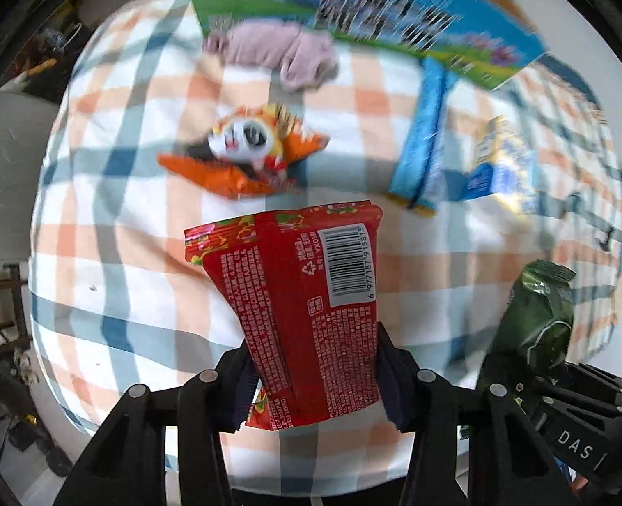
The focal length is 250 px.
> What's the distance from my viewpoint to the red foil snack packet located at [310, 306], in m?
The red foil snack packet located at [310, 306] sits about 0.09 m away.
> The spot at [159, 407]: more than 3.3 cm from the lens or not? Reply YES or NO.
YES.
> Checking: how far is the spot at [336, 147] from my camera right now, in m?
The spot at [336, 147] sits about 0.15 m away.
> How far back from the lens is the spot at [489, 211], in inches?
Depth: 6 in.
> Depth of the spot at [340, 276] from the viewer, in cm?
Somewhere near 9 cm.
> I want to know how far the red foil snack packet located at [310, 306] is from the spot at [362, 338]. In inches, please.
The distance is about 1 in.
